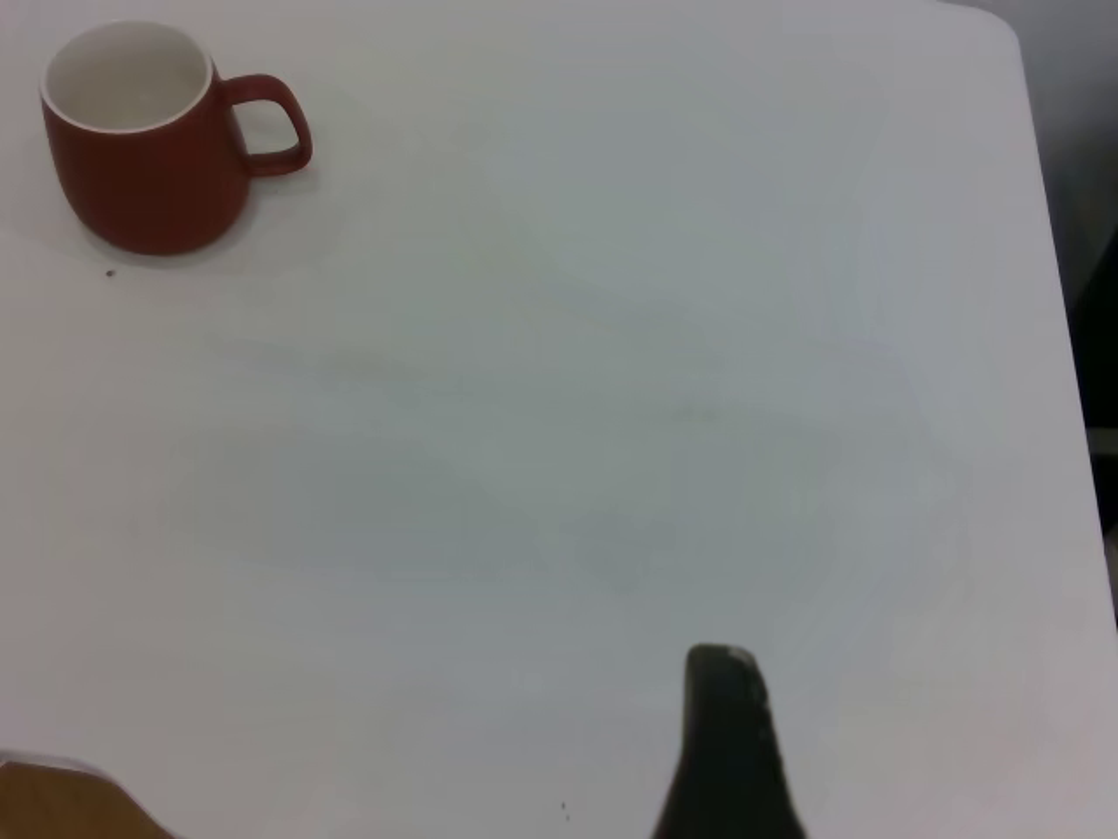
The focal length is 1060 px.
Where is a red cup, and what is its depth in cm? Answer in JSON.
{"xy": [152, 165], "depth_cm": 50.7}
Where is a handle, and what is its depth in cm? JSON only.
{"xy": [247, 88], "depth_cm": 55.4}
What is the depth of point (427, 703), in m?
0.46
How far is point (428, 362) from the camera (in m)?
0.55
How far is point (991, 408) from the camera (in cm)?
55.9
